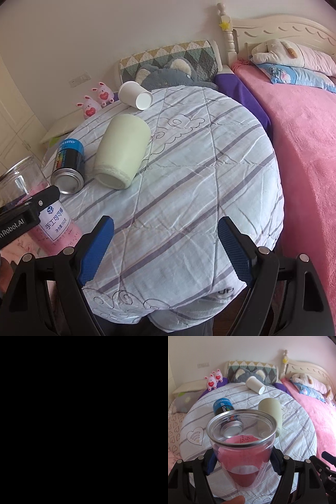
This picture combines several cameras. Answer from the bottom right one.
> What distance separates pixel column 231, row 366 from the camera?
Approximately 86.9 cm.
> What distance separates pixel column 249, row 358 from pixel column 295, row 440?
They're about 120.6 cm apart.
> Compute the depth of pixel column 295, row 440 in camera coordinates.
Roughly 22.2 cm from the viewpoint.
